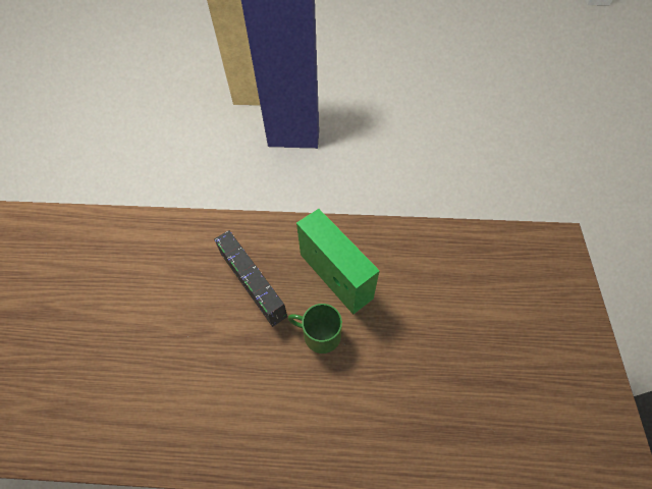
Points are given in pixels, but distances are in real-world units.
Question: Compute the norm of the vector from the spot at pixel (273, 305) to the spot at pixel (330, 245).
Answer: about 18 cm

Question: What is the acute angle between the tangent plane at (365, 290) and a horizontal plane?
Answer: about 90°

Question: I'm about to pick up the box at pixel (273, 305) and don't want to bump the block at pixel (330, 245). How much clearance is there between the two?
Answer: about 12 cm

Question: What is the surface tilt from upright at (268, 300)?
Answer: about 90°

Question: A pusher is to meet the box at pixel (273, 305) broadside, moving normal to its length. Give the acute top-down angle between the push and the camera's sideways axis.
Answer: about 36°

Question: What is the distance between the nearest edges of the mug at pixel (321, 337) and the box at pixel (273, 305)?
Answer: about 2 cm

